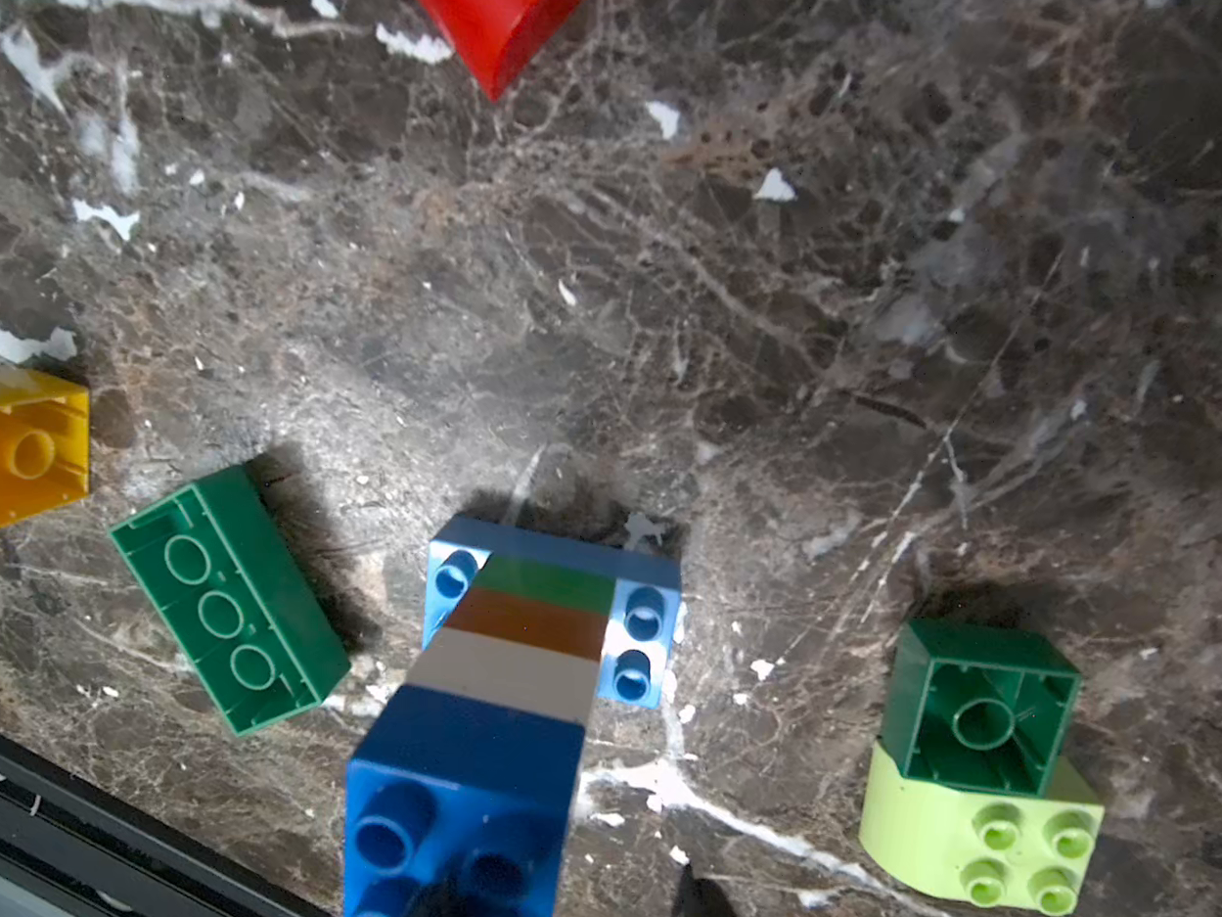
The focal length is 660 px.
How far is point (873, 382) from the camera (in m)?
0.154
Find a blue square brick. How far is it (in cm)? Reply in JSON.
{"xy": [637, 650], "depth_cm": 16.3}
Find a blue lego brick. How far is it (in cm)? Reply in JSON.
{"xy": [461, 772], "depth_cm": 9.2}
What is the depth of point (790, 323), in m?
0.154
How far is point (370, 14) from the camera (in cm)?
14.8
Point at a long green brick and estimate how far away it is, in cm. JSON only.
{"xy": [513, 573], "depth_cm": 15.2}
